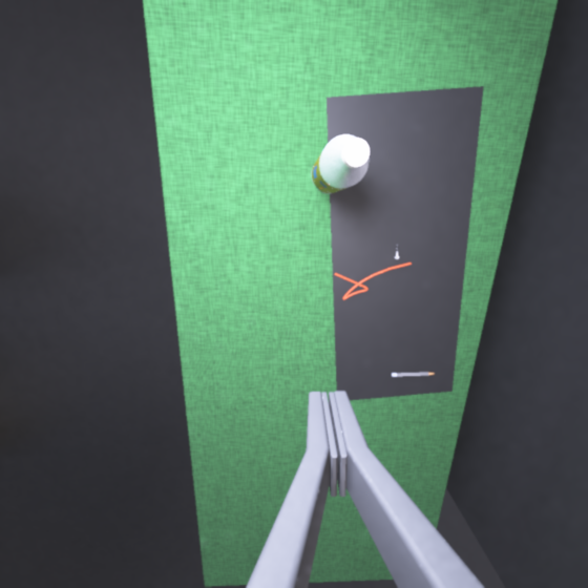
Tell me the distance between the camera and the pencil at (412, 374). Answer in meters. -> The camera sees the pencil at (412, 374) at a depth of 0.644 metres.
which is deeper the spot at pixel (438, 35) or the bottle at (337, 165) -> In terms of distance to the camera, between the spot at pixel (438, 35) and the bottle at (337, 165) the larger belongs to the spot at pixel (438, 35).
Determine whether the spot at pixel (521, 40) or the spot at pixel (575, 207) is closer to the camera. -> Out of the spot at pixel (521, 40) and the spot at pixel (575, 207), closest to the camera is the spot at pixel (521, 40).
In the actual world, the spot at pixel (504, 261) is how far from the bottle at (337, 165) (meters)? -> The distance separating the spot at pixel (504, 261) and the bottle at (337, 165) is roughly 0.793 metres.
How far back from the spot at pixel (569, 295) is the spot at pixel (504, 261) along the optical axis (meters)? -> From the camera, the spot at pixel (504, 261) is more distant than the spot at pixel (569, 295) by 0.197 metres.
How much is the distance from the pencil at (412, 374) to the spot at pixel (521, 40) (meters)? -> Measured in 3D, the distance from the pencil at (412, 374) to the spot at pixel (521, 40) is 0.653 metres.
